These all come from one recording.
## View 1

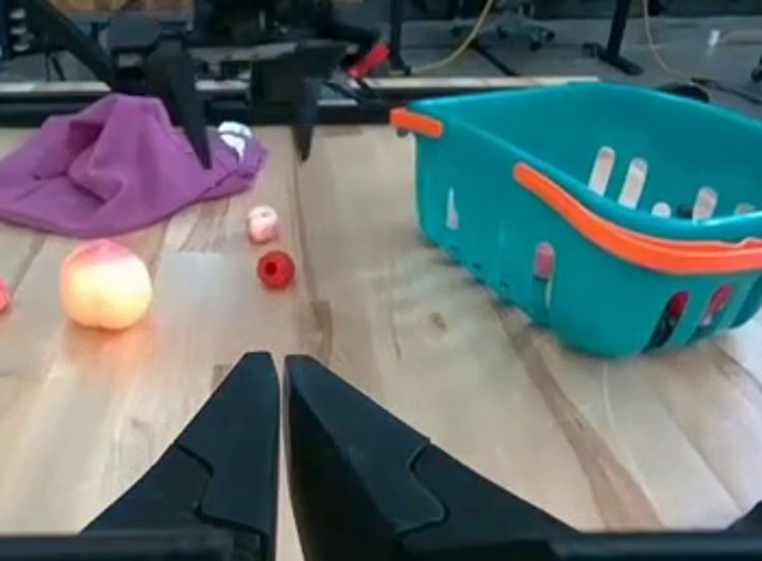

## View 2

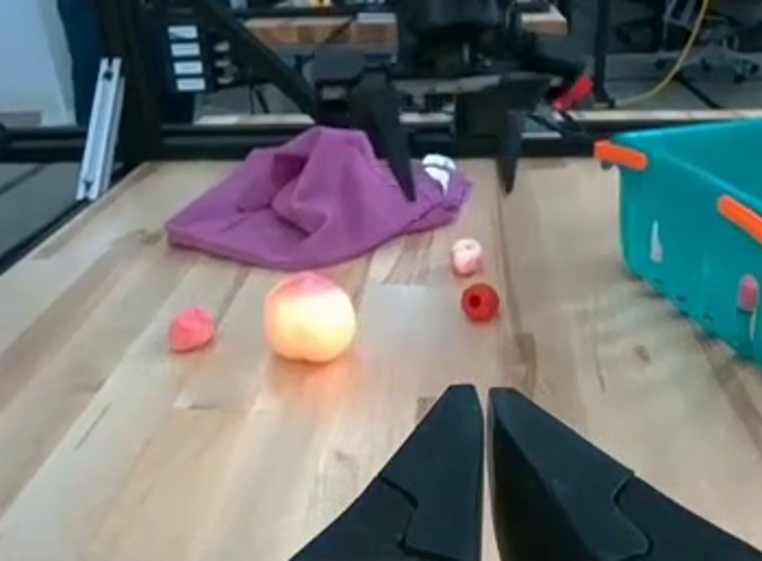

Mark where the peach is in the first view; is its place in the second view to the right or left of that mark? right
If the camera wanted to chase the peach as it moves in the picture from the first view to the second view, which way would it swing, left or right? right
